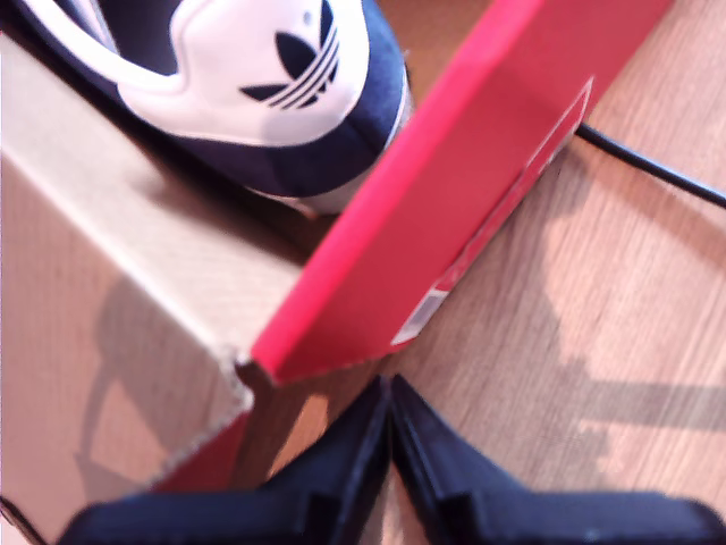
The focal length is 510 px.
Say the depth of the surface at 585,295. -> 6.9 inches
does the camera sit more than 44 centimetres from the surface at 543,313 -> no
